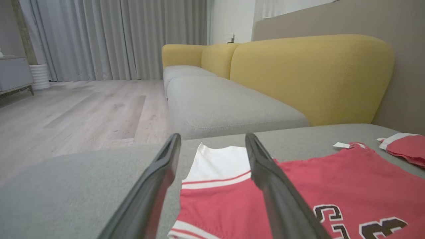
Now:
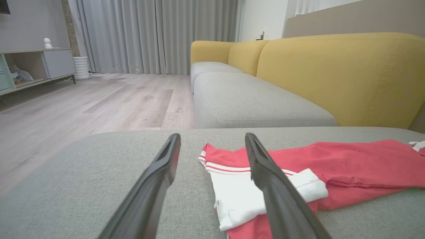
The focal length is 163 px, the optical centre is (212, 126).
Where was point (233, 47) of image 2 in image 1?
[205, 51]
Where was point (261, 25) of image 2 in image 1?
[231, 28]
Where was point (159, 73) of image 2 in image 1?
[129, 78]
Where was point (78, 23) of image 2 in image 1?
[34, 28]
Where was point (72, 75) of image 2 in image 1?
[29, 86]
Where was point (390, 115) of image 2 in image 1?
[355, 111]
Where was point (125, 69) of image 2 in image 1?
[91, 76]
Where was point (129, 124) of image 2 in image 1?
[98, 137]
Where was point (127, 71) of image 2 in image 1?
[94, 78]
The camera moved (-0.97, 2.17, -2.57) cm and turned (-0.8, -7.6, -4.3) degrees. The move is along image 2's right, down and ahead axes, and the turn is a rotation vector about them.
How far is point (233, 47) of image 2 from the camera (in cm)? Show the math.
Match in image 1: (205, 51)
Lens distortion: small
Corrected for the turn = (205, 51) rotated by (0.8, 7.6, 4.3) degrees = (232, 48)
Parallax in x = 232 - 233 = -1 px, too small to triangulate
Depth: about 241.2 cm
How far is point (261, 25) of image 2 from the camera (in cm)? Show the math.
Match in image 1: (231, 28)
Lens distortion: small
Corrected for the turn = (231, 28) rotated by (0.8, 7.6, 4.3) degrees = (261, 25)
Parallax in x = 261 - 261 = 0 px, too small to triangulate
Depth: about 215.6 cm
